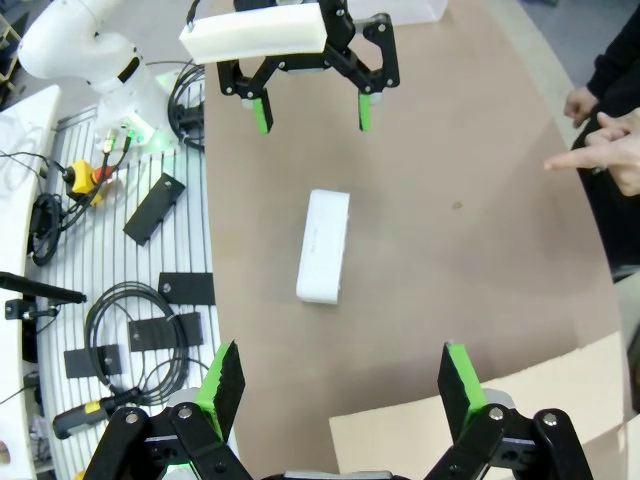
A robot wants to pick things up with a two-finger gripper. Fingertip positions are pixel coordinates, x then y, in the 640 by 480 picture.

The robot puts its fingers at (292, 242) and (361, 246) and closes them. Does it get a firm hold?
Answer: Yes

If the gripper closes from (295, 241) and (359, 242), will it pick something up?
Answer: Yes

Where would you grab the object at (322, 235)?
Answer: [[298, 246], [353, 252]]

